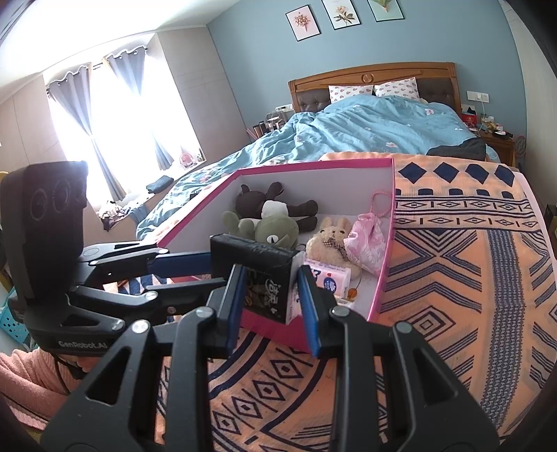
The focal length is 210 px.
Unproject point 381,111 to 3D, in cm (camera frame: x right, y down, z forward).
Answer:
(77.3, -73.8, 121.0)

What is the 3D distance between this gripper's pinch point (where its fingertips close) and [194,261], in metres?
0.060

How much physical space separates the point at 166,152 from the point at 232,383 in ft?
8.833

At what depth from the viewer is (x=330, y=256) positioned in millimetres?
248

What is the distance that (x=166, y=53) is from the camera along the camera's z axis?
5.882ft

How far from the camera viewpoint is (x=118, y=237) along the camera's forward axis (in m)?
1.772

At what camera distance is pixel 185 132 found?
2.401 metres

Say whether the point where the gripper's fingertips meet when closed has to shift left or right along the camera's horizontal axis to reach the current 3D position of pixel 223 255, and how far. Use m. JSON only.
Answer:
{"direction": "left", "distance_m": 0.032}

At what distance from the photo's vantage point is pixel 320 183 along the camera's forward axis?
338 millimetres

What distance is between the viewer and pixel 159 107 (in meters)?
2.140

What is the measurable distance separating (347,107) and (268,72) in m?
1.349

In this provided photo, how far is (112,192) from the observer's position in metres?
1.905

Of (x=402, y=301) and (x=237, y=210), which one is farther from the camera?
(x=237, y=210)

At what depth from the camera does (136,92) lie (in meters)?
1.870

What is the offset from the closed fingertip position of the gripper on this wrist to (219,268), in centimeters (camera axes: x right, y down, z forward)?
(-3.6, -0.1, 1.3)

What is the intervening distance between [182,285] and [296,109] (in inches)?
97.71

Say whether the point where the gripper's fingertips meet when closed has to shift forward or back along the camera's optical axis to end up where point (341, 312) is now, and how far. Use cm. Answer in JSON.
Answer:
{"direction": "back", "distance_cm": 5.3}

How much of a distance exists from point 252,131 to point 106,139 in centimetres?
191.3

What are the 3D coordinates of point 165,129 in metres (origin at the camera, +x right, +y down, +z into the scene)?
(-1.306, -1.101, 2.276)

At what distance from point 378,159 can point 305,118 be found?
170.5cm

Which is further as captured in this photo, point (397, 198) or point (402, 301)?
point (397, 198)

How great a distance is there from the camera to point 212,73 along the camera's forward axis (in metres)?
2.344

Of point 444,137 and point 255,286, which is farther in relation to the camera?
point 444,137

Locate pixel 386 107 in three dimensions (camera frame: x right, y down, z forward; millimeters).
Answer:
(822, -784, 1206)

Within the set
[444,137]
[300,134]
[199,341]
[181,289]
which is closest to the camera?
[199,341]

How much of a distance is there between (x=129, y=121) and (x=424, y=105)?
2.921 meters

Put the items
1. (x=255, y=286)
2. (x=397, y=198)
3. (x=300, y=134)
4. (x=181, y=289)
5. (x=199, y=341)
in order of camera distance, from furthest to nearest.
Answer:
(x=300, y=134) > (x=397, y=198) > (x=255, y=286) > (x=181, y=289) > (x=199, y=341)
